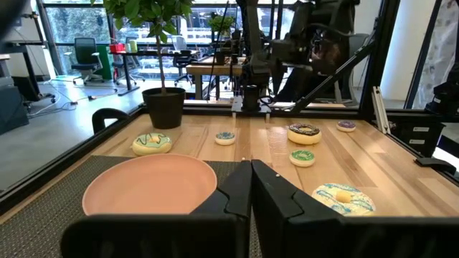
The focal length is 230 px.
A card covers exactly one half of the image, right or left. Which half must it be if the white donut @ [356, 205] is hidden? right
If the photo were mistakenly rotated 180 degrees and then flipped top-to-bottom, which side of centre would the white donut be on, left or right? left
